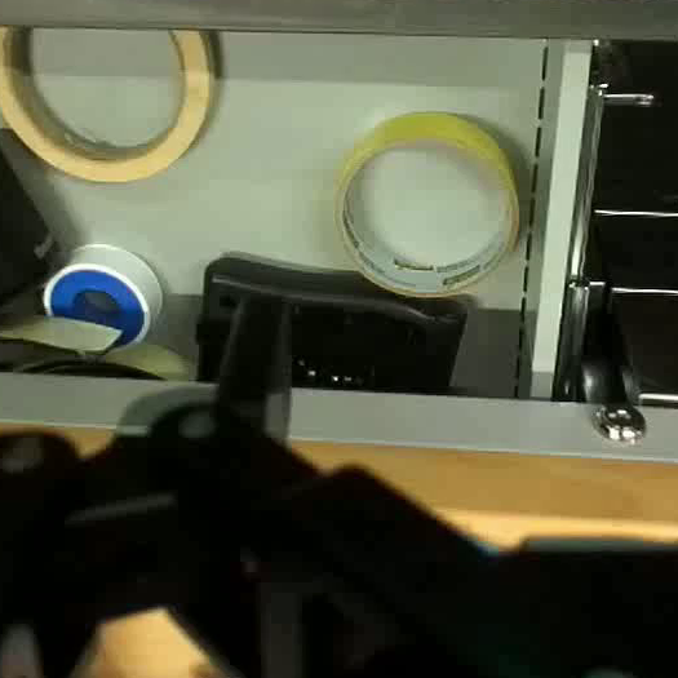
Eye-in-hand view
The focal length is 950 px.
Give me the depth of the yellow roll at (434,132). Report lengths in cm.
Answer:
42.8 centimeters
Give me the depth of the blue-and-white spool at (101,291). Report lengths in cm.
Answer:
50.2 centimeters
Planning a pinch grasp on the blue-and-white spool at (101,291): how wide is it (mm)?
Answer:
55 millimeters
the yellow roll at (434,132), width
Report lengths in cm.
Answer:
8.9 centimeters
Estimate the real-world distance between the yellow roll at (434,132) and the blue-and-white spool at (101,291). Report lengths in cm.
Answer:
20.1 centimeters
